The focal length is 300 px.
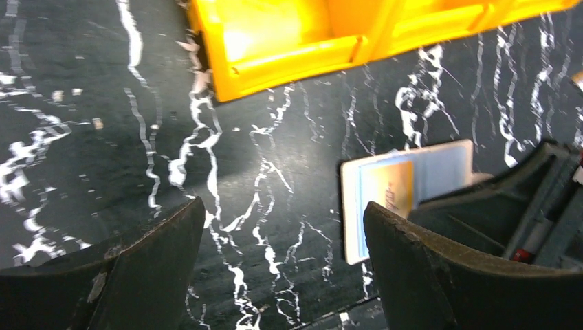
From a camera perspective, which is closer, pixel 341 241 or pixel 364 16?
pixel 364 16

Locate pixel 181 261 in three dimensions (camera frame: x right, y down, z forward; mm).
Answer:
(-41, 36, 115)

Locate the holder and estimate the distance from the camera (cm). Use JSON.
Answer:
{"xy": [440, 166], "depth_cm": 30.7}

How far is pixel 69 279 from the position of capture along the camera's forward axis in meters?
0.056

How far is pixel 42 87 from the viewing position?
0.193 metres

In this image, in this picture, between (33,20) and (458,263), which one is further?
(33,20)

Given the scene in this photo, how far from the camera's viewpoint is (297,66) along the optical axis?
206mm

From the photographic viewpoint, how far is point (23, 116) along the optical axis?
193 millimetres

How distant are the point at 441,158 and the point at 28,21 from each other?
0.354 m

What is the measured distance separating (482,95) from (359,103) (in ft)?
0.503

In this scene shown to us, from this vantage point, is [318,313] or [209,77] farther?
[318,313]

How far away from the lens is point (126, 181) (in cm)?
22.1

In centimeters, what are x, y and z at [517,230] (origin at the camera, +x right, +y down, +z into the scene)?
(16.5, 4.4, 20.9)

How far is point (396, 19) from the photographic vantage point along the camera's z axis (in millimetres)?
199

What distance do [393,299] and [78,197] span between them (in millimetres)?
219

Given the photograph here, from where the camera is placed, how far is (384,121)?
0.284 metres

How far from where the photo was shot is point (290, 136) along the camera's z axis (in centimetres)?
25.6

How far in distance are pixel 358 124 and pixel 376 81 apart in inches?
1.69
